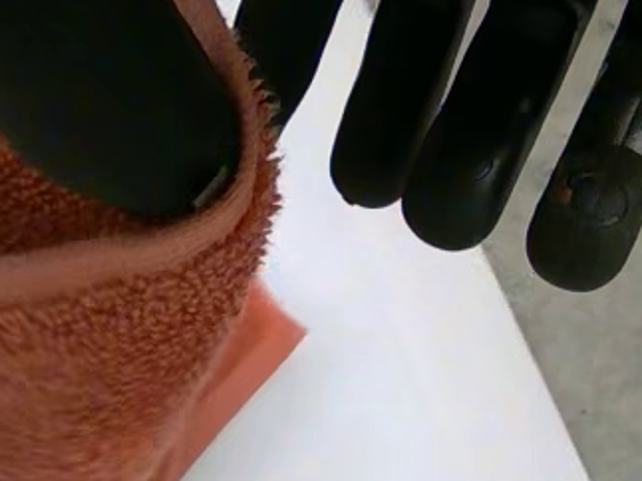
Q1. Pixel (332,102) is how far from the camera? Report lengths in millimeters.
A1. 574 mm

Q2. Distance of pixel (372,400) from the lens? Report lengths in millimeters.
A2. 456 mm

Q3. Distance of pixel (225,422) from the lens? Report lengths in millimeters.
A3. 365 mm

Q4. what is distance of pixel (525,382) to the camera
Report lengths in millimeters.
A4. 615 mm

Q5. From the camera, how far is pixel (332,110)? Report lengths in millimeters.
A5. 570 mm

